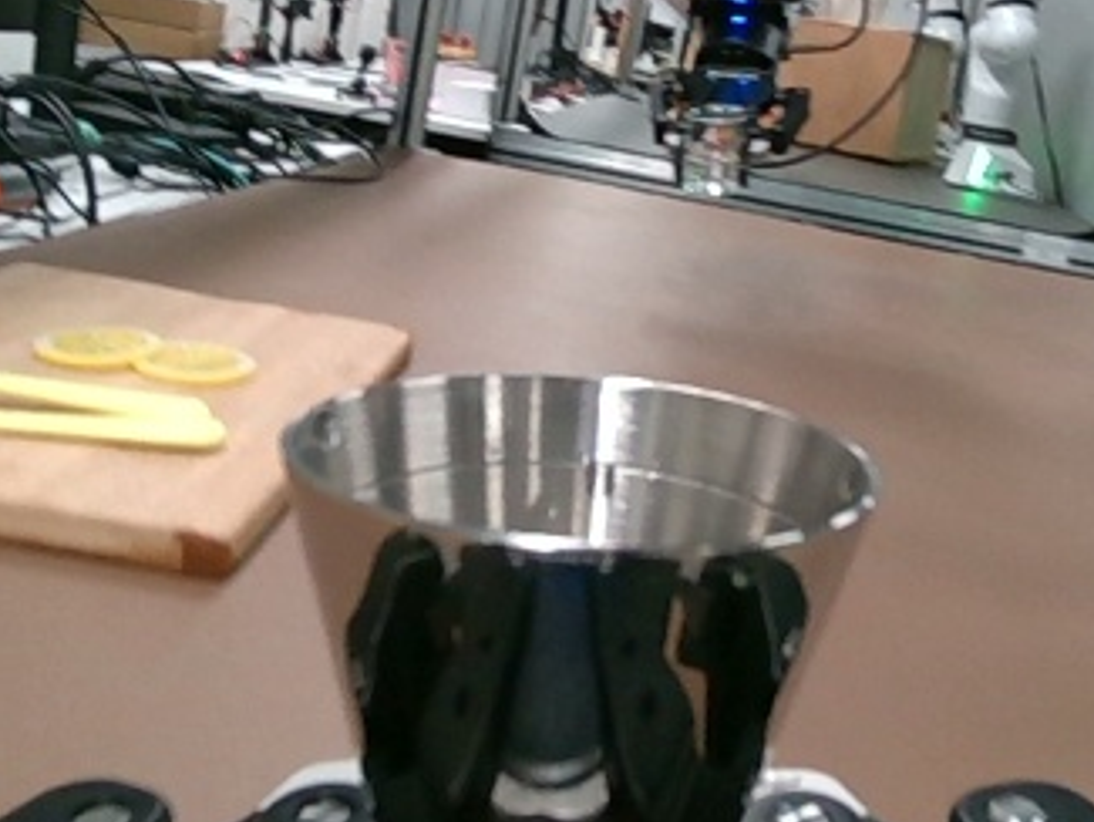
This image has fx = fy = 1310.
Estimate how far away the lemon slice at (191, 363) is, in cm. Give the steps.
Actual size: about 5.8 cm
Opposite edges: (132, 363), (254, 363)
Size in pixels = 254 - 132 = 122 px
Distance = focal length * actual size / size in pixels = 1310 * 5.8 / 122 = 62.3 cm
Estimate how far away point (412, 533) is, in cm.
8.4
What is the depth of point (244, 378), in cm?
62.4
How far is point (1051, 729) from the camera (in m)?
0.457
